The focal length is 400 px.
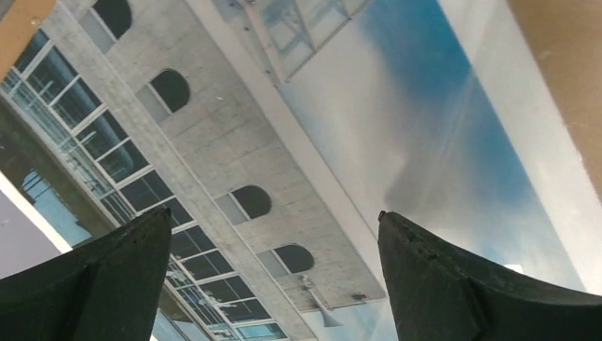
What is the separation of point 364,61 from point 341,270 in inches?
3.80

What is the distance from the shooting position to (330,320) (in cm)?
20.6

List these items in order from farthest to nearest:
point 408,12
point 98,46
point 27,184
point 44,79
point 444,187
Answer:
point 27,184 > point 44,79 > point 98,46 > point 444,187 > point 408,12

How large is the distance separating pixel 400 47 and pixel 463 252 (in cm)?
6.3

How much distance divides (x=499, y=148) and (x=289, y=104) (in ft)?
0.24

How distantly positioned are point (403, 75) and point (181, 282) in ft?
0.60

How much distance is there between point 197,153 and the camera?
0.18 m

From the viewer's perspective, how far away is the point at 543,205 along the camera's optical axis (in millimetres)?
135

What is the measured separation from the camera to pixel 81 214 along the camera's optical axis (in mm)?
242

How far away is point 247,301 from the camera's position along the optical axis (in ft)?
0.73

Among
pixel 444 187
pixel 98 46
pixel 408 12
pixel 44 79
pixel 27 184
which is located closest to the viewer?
pixel 408 12

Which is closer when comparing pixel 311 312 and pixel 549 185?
pixel 549 185

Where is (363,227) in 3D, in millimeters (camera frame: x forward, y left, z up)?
(167, -26, -23)

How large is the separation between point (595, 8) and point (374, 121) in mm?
66

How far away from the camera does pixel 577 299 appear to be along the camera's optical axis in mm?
70

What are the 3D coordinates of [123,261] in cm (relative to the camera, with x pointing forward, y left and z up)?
(10.2, 4.6, -2.4)

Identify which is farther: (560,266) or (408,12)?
(560,266)

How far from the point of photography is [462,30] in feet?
0.38

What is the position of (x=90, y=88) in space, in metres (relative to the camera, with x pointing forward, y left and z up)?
(0.182, 0.098, 0.038)

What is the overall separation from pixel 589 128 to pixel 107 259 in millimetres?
135

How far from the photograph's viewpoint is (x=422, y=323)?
106 mm

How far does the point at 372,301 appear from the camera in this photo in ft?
0.62
